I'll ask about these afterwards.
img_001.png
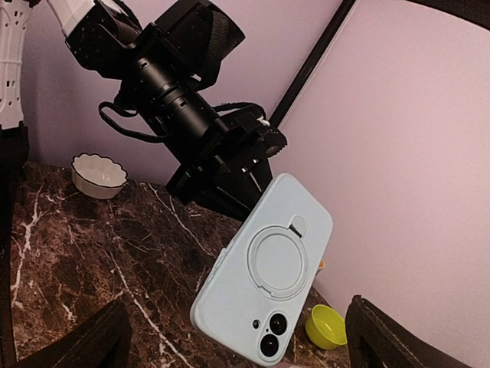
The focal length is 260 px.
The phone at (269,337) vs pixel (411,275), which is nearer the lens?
the phone at (269,337)

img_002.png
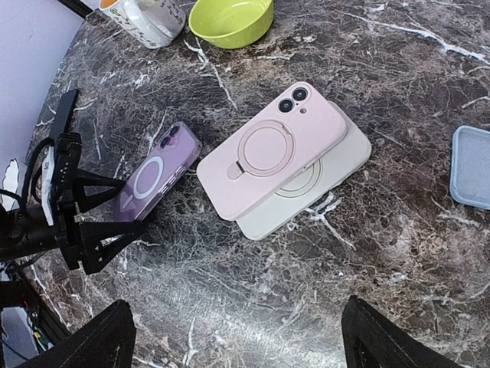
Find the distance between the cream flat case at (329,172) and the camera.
231 mm

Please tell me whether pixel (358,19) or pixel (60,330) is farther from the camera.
pixel (60,330)

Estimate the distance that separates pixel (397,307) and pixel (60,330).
543 mm

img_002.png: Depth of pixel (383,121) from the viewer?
228 mm

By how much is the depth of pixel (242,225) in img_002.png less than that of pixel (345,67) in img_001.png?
514 mm

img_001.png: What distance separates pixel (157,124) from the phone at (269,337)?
194 mm

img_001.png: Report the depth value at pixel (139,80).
215 mm

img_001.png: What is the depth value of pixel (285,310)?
173 mm

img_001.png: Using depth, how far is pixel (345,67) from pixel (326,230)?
749 mm

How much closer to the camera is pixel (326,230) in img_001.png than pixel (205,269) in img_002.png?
52 mm

